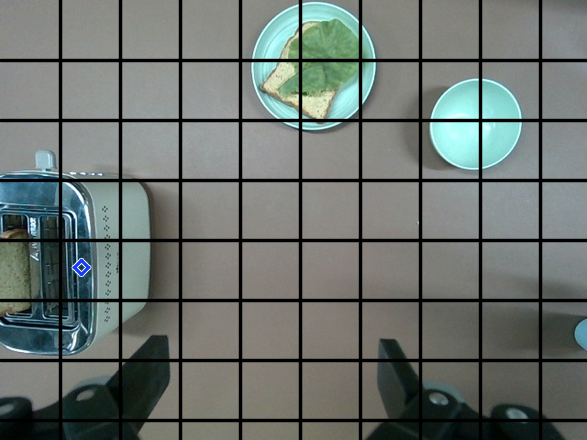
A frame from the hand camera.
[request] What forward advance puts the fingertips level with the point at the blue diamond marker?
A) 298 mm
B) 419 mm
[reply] A)
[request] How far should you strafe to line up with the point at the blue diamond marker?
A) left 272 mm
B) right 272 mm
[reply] A)
